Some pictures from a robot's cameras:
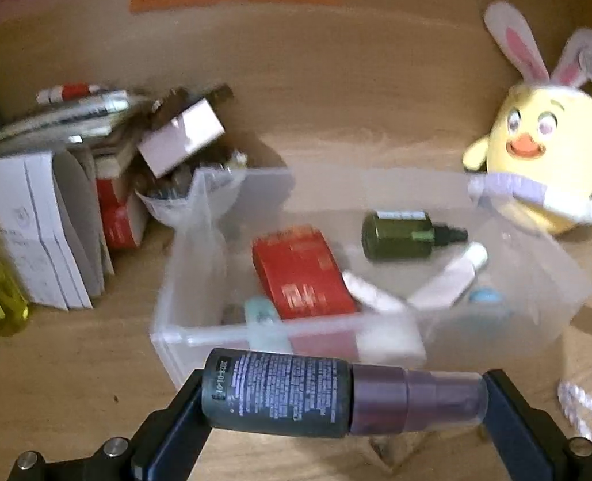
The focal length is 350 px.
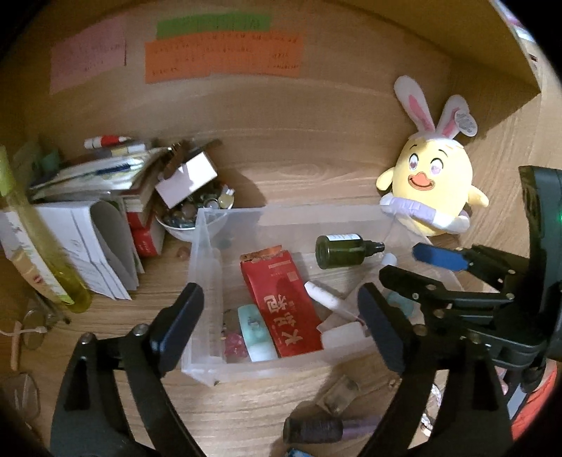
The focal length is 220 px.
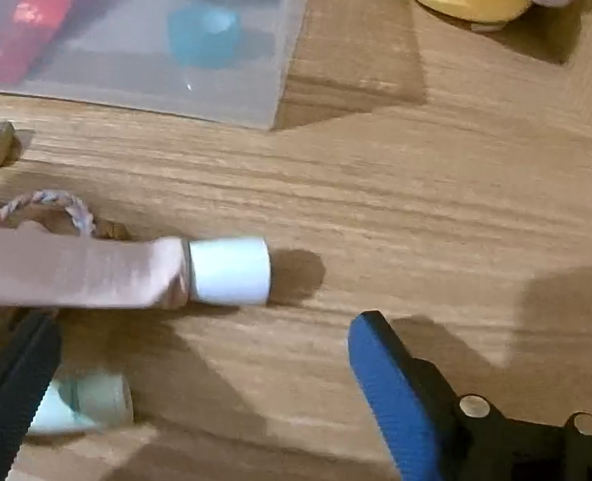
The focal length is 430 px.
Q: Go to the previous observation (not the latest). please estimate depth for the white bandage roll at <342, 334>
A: 16 cm
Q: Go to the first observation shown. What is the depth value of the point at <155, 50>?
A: 30 cm
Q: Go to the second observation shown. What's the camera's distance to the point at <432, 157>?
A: 26 cm
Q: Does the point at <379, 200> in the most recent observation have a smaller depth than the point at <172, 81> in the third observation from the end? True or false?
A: true
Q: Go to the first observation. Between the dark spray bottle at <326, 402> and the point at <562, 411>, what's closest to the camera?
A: the dark spray bottle at <326, 402>
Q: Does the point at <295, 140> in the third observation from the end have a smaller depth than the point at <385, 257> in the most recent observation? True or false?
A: false
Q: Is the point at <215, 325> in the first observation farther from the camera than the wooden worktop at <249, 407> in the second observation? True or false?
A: true
